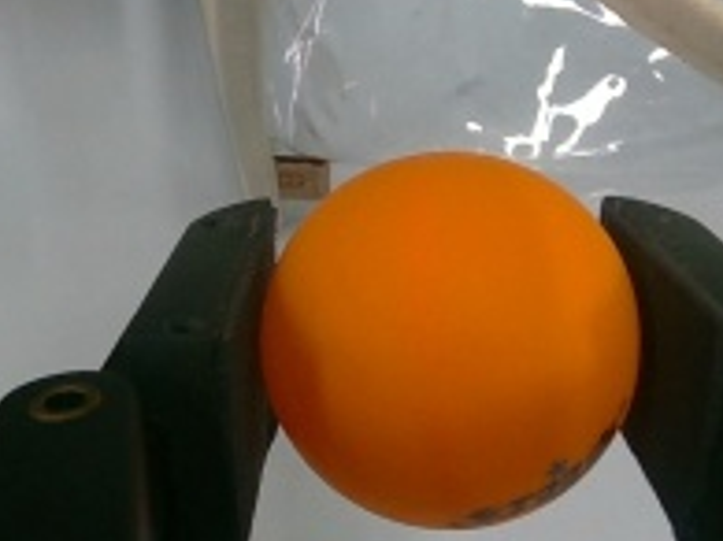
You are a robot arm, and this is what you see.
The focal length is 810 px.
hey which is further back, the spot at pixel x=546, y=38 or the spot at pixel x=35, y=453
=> the spot at pixel x=546, y=38
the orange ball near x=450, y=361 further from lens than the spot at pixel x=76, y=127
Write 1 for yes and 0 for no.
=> 0
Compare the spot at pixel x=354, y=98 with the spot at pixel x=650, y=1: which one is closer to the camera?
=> the spot at pixel x=650, y=1
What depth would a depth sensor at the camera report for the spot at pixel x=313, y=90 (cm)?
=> 31.6 centimeters
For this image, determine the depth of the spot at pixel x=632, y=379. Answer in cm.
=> 9.0 centimeters
